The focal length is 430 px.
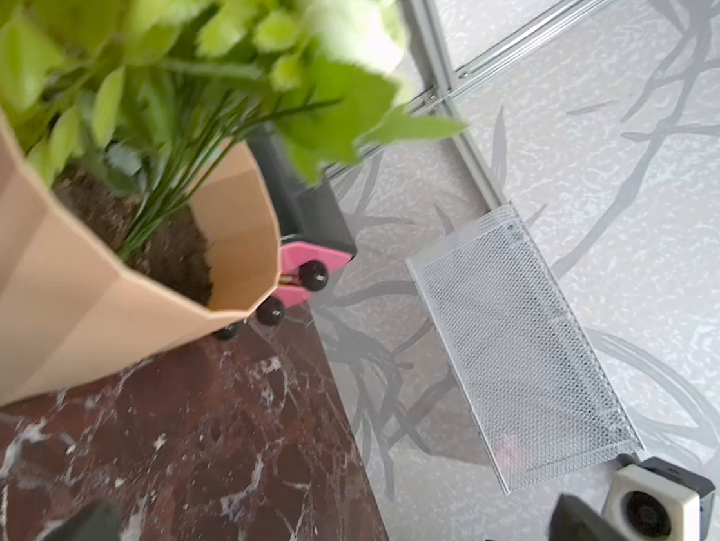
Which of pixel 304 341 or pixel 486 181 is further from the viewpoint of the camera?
pixel 486 181

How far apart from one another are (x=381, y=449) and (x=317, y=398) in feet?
0.627

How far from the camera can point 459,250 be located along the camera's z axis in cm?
75.6

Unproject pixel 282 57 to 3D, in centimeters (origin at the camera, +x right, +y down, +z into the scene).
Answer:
(-2.2, -5.6, 12.0)

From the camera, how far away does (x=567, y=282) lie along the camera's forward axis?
722 mm

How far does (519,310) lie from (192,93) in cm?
64.1

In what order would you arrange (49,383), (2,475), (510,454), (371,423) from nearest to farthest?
(49,383)
(2,475)
(510,454)
(371,423)

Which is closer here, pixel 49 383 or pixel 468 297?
pixel 49 383

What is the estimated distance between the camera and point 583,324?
70.6cm

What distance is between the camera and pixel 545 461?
2.135ft

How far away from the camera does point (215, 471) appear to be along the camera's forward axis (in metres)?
0.403

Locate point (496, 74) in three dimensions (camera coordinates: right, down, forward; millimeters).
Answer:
(245, -333, 811)

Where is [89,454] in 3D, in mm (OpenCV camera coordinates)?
(-196, 125, 299)

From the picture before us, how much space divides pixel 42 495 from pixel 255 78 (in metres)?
0.288

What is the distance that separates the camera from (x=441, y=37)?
67.4cm

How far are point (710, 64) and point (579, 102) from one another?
0.178 meters

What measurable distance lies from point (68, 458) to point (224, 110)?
0.258 metres

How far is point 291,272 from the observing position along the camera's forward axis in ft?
1.386

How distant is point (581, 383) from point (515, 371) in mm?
90

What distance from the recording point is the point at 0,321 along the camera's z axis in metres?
0.172

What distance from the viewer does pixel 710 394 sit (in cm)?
63.5

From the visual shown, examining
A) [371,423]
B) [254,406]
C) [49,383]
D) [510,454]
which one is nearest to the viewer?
[49,383]

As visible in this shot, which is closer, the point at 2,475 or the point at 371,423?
the point at 2,475
